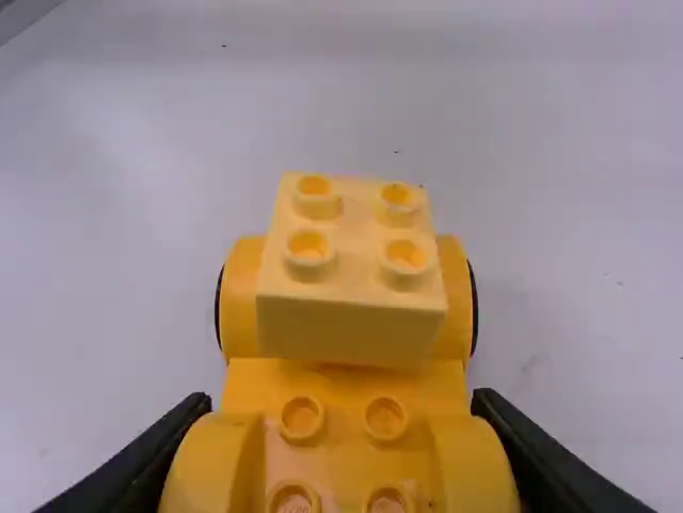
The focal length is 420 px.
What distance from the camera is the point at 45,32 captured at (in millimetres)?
294

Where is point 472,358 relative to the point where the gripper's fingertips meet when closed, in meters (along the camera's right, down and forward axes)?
(0.034, -0.009, 0.018)

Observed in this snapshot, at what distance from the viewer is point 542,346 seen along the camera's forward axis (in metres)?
0.114

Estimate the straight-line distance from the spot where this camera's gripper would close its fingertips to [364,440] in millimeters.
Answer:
19

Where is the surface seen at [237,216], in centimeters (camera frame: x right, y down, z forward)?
(-3.9, -1.7, 15.6)

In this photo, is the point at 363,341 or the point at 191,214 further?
the point at 191,214

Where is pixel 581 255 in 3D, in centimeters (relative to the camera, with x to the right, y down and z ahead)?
(7.6, -0.2, 13.3)

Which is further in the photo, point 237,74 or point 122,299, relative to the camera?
point 237,74

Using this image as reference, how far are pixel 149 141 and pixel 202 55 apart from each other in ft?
0.305

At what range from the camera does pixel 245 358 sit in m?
0.088

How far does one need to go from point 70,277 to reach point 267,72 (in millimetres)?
152

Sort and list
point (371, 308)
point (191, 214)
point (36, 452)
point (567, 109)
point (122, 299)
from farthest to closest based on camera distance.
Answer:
point (567, 109) > point (191, 214) > point (122, 299) > point (36, 452) > point (371, 308)

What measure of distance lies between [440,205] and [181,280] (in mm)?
93

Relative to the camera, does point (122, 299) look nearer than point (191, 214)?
Yes

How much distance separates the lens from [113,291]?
0.136m

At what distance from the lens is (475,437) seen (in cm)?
7.0

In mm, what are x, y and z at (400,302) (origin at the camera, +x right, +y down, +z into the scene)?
(10, 7, 70)

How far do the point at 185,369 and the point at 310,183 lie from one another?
66 mm

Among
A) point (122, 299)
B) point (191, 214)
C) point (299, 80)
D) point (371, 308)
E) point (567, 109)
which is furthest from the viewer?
point (299, 80)

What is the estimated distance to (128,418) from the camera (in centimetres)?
10.8

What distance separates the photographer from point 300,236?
75 mm

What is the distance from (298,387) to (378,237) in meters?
0.033

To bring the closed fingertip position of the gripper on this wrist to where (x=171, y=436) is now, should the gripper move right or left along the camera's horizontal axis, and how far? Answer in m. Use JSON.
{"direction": "left", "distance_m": 0.030}

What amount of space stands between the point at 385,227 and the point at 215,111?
0.527 ft

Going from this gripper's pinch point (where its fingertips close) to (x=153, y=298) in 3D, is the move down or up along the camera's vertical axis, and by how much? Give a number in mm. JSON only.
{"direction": "up", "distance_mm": 23}

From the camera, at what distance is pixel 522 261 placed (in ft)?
0.438

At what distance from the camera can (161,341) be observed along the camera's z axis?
0.123 meters
